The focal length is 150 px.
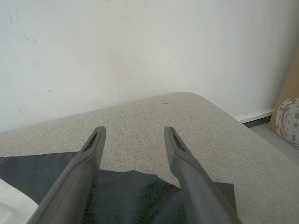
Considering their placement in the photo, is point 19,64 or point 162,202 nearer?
point 162,202

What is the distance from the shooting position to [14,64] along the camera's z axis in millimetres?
414

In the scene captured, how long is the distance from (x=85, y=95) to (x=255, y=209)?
20.27 inches

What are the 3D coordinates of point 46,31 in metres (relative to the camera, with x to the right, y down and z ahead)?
(-0.286, -0.226, 0.396)

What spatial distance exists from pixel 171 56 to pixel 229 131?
13.05 inches

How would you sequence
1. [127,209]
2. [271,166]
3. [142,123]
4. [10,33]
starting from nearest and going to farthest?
[127,209] < [271,166] < [142,123] < [10,33]

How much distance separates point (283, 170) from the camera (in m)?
0.23

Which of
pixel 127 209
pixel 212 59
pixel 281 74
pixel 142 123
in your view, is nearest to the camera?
pixel 127 209

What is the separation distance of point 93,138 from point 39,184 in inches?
7.38

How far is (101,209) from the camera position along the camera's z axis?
175 mm

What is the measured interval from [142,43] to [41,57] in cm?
30.8

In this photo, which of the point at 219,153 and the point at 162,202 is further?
the point at 219,153

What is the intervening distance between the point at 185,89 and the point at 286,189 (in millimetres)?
458

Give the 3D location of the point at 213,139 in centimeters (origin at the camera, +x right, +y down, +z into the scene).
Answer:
(11.3, 4.8, 28.6)

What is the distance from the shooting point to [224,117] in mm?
350

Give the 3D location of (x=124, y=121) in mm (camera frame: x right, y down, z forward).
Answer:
(-56, 22, 341)

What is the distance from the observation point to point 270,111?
81.6 centimetres

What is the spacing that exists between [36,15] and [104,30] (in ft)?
0.59

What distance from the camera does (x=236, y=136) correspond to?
293 millimetres

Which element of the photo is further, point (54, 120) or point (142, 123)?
point (54, 120)

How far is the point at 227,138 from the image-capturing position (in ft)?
0.94

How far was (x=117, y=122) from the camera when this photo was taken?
0.34m

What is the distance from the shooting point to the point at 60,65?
0.45m
